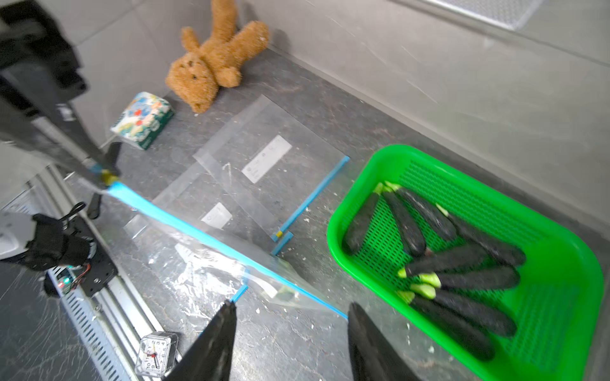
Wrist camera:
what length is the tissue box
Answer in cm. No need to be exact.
14

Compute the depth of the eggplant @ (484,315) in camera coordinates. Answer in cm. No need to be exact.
36

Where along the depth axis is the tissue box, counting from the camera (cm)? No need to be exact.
58

